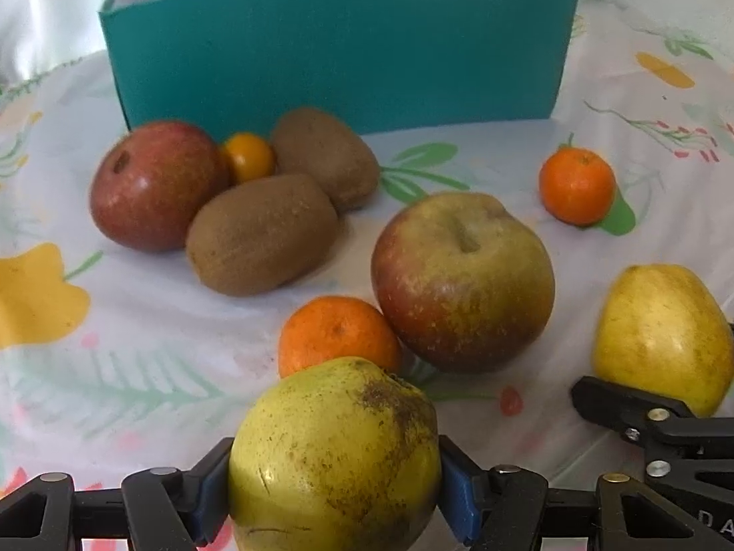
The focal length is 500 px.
one word, left or right: which side of the kiwi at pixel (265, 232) is the teal box at pixel (384, 23) on in the picture?
Answer:
right
Does the kiwi measure narrower than 20 cm? (yes/no)
Answer:
yes
The kiwi is where the red apple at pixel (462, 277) has to end up. Which way does it move, left or right?
Answer:
left
Which way does the red apple have to go in the picture to reach the teal box at pixel (384, 23)? Up or down?
Answer:
up
Image question: is the teal box at pixel (384, 23) up or down from the kiwi?
Answer:
up
